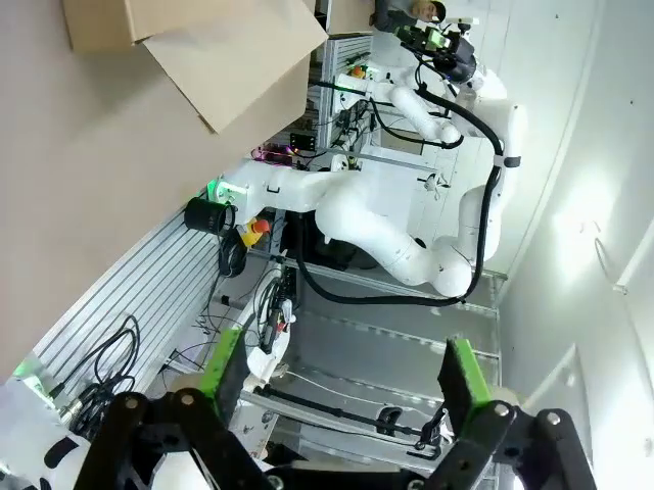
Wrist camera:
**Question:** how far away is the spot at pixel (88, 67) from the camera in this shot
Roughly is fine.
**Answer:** around 33 cm

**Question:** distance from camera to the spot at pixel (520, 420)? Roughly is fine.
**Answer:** around 9 cm

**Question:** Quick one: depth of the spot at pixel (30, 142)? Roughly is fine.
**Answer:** around 28 cm

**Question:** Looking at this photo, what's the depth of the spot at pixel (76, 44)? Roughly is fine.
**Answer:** around 29 cm

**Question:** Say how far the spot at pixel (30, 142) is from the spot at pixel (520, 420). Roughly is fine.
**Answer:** around 45 cm

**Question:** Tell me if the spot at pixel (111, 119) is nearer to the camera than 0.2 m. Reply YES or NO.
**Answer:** NO

